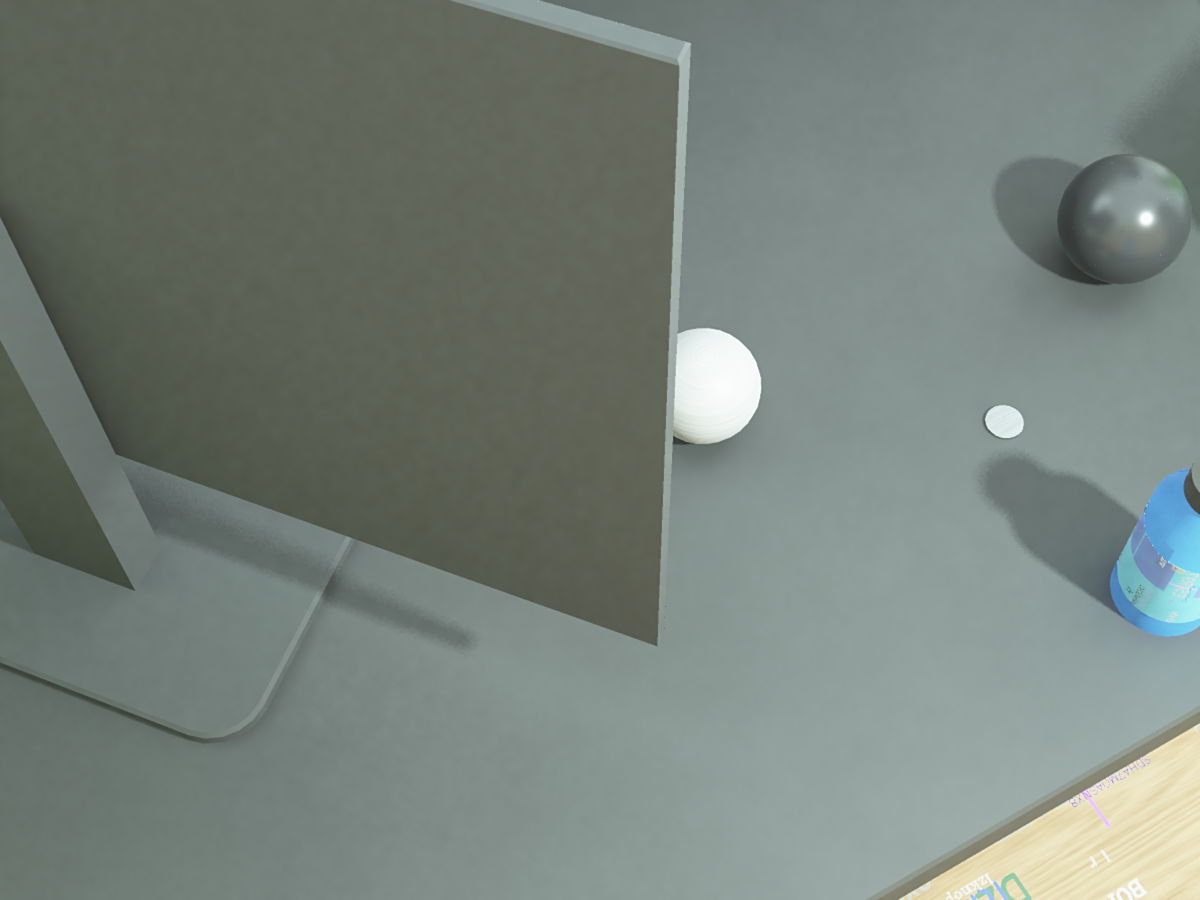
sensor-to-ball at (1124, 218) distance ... 88.8 cm
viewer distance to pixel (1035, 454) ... 88.8 cm
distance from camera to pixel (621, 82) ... 45.0 cm
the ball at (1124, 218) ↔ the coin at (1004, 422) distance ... 11.7 cm
